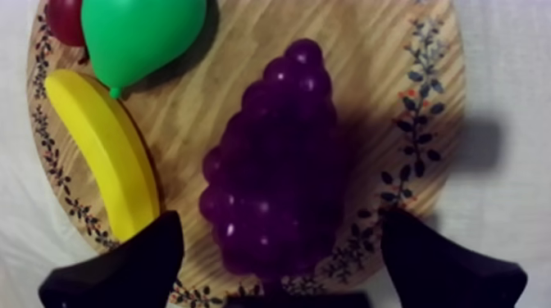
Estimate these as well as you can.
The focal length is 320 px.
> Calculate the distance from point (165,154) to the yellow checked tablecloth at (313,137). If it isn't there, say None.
None
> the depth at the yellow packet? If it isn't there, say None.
None
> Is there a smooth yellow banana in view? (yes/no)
Yes
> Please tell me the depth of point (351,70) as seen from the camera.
Estimated at 15.8cm.
